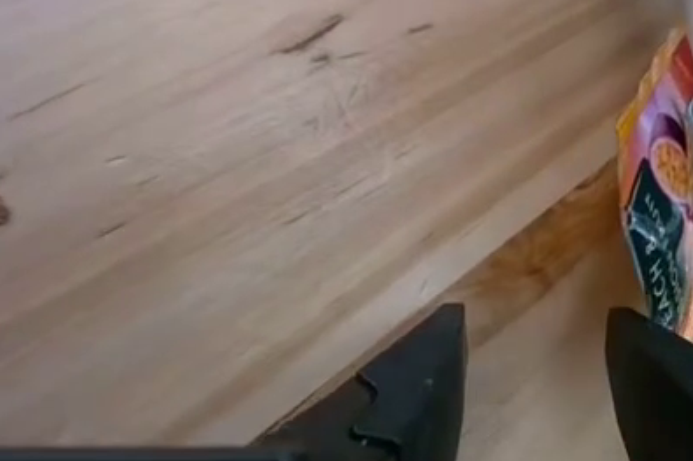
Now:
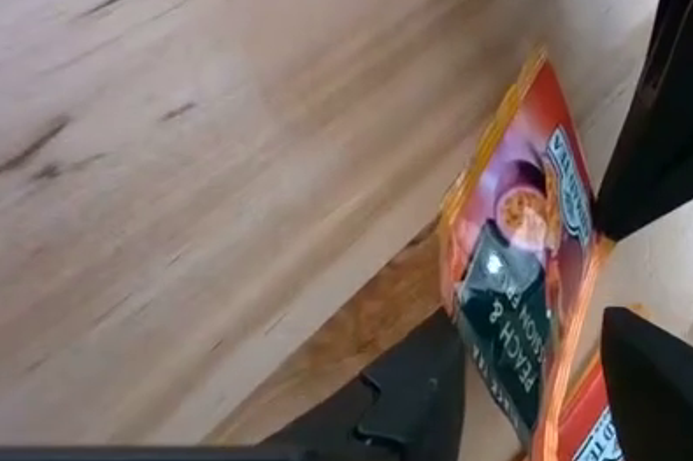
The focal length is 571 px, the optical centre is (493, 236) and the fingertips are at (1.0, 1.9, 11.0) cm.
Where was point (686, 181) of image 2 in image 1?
out of view
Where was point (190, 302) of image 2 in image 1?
[410, 193]
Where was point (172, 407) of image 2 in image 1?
[386, 284]
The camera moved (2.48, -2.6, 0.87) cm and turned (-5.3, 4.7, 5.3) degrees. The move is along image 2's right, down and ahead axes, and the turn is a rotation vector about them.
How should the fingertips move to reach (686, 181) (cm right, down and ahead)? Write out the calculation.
Match in image 1: out of view, so can't triangulate
Depth ≈ 14.8 cm
Right of the camera = (x - centre x) × depth / focal length = (686 - 493) × 14.8 / 571 = 5.0 cm
Down from the camera = (y - centre y) × depth / focal length = (181 - 236) × 14.8 / 571 = -1.4 cm
Offset = (right, down, depth) - fingertips = (5.0, -1.4, 14.8) - (1.0, 1.9, 11.0) = (4.0, -3.3, 3.8) cm
Would closing now pinch that exact spot? no
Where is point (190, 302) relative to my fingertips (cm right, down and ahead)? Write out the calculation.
Match in image 1: (410, 193)
Lens distortion: small
With the camera's turn undone = (410, 193) rotated by (5.3, -4.7, -5.3) degrees = (354, 149)
Shift in x = 354 - 190 = 164 px
Pixels from centre = 354 - 493 = -139 px
Depth = (focal length × move right - pixels from centre × move ahead) / shift = (571 × 2.48 - (-139) × 0.87) / 164 = (1416.08 - (-120.93)) / 164 = 1537.01 / 164 = 9.4 cm
Right of the camera = (x - centre x) × depth / focal length = (190 - 493) × 9.4 / 571 = -5.0 cm
Down from the camera = (y - centre y) × depth / focal length = (302 - 236) × 9.4 / 571 = 1.1 cm
Offset = (right, down, depth) - fingertips = (-5.0, 1.1, 9.4) - (1.0, 1.9, 11.0) = (-6.0, -0.8, -1.6) cm
Would closing now pinch that exact spot? no
